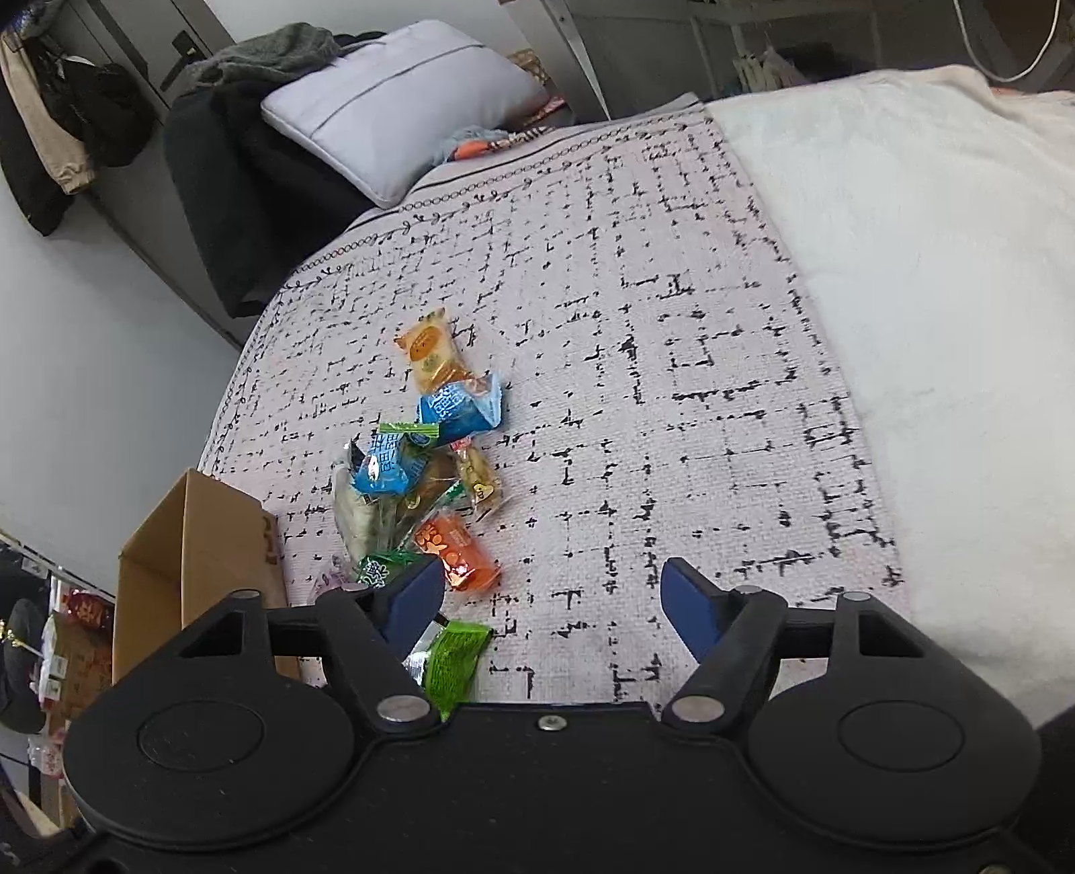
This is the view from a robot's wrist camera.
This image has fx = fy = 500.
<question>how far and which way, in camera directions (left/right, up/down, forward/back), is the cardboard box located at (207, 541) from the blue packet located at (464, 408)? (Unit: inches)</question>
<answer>left: 7.3 / down: 3.5 / back: 0.8</answer>
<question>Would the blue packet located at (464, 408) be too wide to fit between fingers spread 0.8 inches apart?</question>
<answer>Yes</answer>
